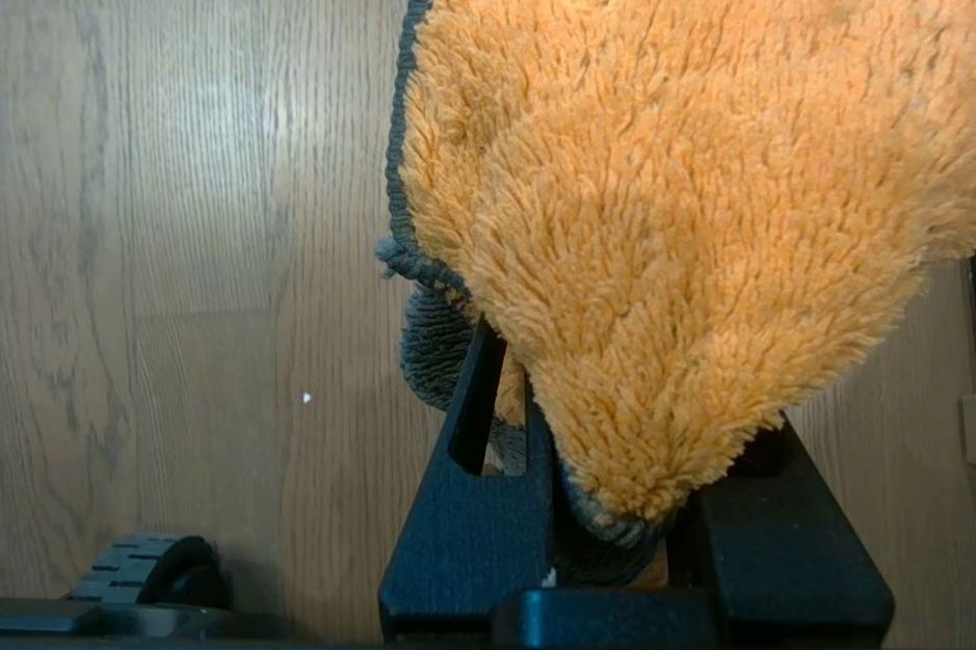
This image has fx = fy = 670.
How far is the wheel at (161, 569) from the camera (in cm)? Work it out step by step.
True span ≈ 10.6 cm
Edges: (92, 566), (223, 573)
Span in the image = √((223 - 92)² + (573 - 566)²) = 131 px
Distance from the camera = focal length × true span / span in the image = 670 × 10.6 / 131 = 54.2 cm
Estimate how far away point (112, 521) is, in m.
0.607
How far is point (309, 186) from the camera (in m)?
0.627
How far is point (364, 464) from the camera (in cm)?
60.8
